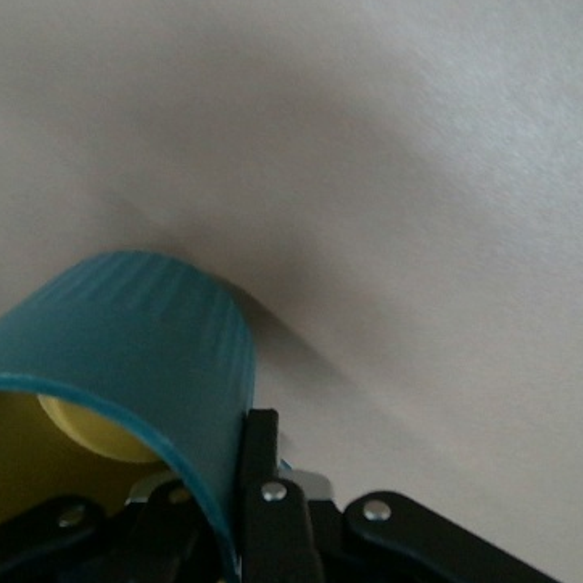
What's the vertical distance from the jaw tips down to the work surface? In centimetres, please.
4.2 centimetres.
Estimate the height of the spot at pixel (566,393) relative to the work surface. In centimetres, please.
0.0 centimetres.
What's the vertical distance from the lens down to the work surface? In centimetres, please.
18.8 centimetres.
